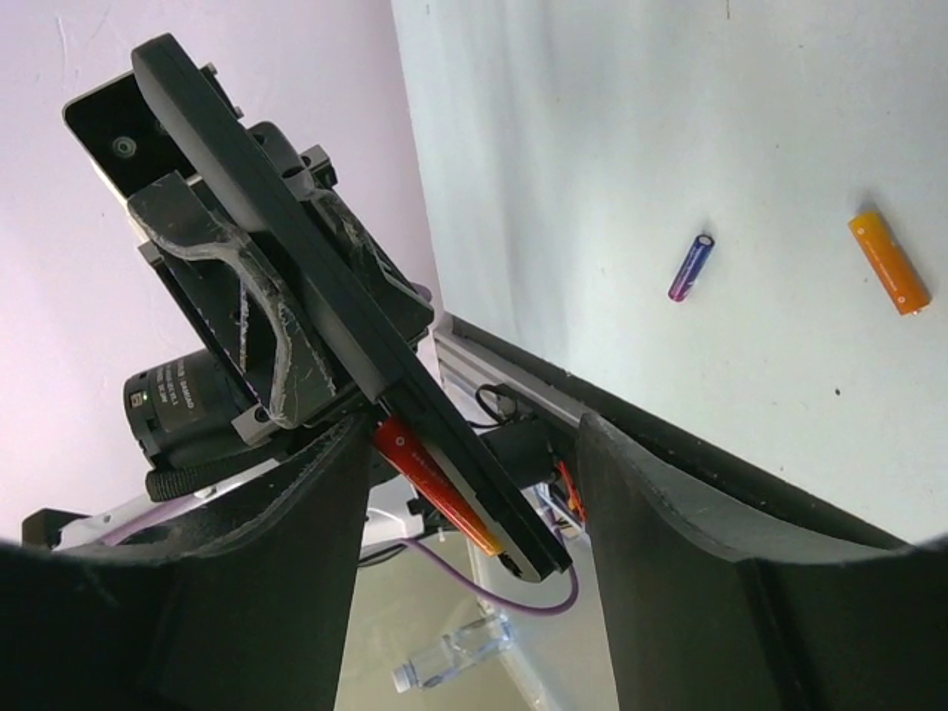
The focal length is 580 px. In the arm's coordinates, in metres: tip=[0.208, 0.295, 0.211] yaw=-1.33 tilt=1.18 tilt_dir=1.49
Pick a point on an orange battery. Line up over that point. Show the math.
Orange battery: pixel (890, 262)
Where the gripper would land: (475, 424)
Error right in the image ≈ -0.021 m (measured parallel to the ground, though from here the point appears right of the landing spot)
Error up in the image ≈ 0.002 m
Image right, in the arm's axes = (cos(yaw), sin(yaw)) = (cos(-1.33), sin(-1.33)) = (0.238, -0.971)
Image up, in the arm's axes = (-sin(yaw), cos(yaw)) = (0.971, 0.238)
Move = error right × image right + error up × image up = -0.021 × (0.238, -0.971) + 0.002 × (0.971, 0.238) = (-0.003, 0.021) m
New position = tip + move = (0.208, 0.295) + (-0.003, 0.021) = (0.205, 0.316) m
Length of the move = √((-0.003)² + 0.021²) = 0.021 m
Already lined up (within 0.02 m)? 0.021 ≥ 0.02, so no
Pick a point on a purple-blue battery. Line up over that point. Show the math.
Purple-blue battery: pixel (702, 245)
Where the gripper would land: (475, 424)
Error right in the image ≈ -0.117 m (measured parallel to the ground, though from here the point appears right of the landing spot)
Error up in the image ≈ -0.026 m (measured parallel to the ground, though from here the point appears above the landing spot)
Image right, in the arm's axes = (cos(yaw), sin(yaw)) = (cos(-1.33), sin(-1.33)) = (0.238, -0.971)
Image up, in the arm's axes = (-sin(yaw), cos(yaw)) = (0.971, 0.238)
Move = error right × image right + error up × image up = -0.117 × (0.238, -0.971) + (-0.026) × (0.971, 0.238) = (-0.053, 0.107) m
New position = tip + move = (0.208, 0.295) + (-0.053, 0.107) = (0.155, 0.402) m
Length of the move = √((-0.053)² + 0.107²) = 0.119 m
Already lined up (within 0.02 m)? 0.119 ≥ 0.02, so no
